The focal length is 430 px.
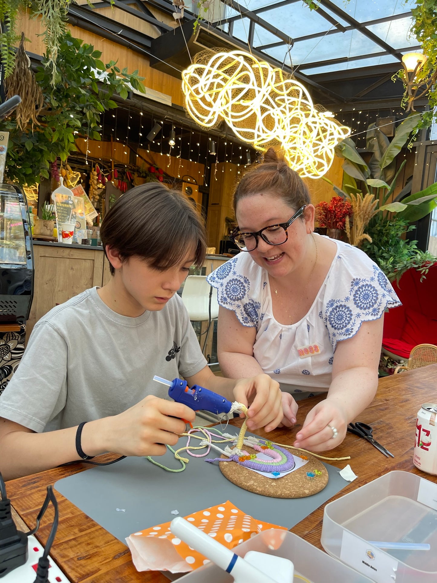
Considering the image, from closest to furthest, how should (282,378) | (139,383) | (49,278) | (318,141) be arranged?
(139,383) → (282,378) → (49,278) → (318,141)

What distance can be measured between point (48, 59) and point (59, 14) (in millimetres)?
255

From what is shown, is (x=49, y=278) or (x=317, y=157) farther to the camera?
(x=317, y=157)

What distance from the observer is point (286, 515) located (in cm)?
69

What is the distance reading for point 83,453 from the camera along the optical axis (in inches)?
30.8

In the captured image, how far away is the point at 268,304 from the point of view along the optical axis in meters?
1.41

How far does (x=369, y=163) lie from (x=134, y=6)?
3.39 m

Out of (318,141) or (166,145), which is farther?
(166,145)

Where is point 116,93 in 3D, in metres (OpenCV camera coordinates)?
(-1.19, -2.31, 5.05)

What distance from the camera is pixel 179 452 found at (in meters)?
0.87

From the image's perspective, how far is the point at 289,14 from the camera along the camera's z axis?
5.00 metres

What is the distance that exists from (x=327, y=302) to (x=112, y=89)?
7.19 ft

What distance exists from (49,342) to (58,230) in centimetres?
241

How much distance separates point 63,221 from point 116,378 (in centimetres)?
242

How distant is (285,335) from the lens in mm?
1358

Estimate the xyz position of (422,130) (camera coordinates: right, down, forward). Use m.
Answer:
(2.69, -2.12, 5.70)

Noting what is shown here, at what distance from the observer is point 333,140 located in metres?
4.45

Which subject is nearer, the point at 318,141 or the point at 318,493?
the point at 318,493

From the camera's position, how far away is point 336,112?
719cm

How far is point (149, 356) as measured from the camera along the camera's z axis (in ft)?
3.91

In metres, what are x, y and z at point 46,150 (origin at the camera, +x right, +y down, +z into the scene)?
(-1.00, -0.82, 2.51)

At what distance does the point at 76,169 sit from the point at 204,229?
20.8 ft

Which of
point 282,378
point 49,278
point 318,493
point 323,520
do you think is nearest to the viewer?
point 323,520
